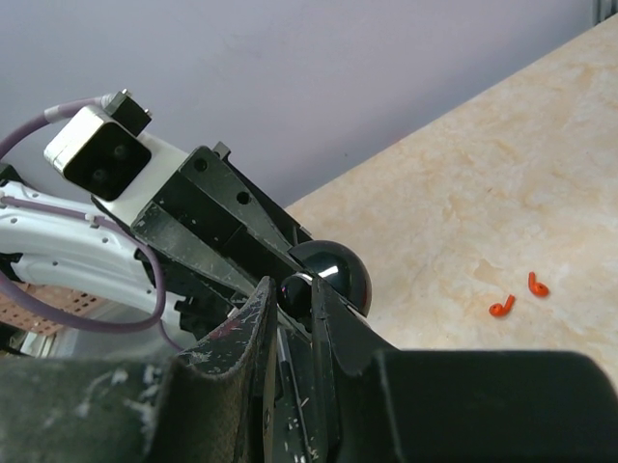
**Question:** Where along the depth axis is the small black earbud at pixel 297,294, counting from the camera? Use cm.
**Answer:** 14.1 centimetres

**Question:** Estimate how far the spot at 598,86 lies from the glossy lid at pixel 339,270 in the physical scene. Use cm.
**Answer:** 61.4 centimetres

**Question:** How much distance lies between the small black earbud at pixel 297,294 and the spot at 335,424, point to point? Use cm.
**Answer:** 8.0 centimetres

**Question:** The spot at 210,273 — depth? Use cm.
**Answer:** 20.6 centimetres

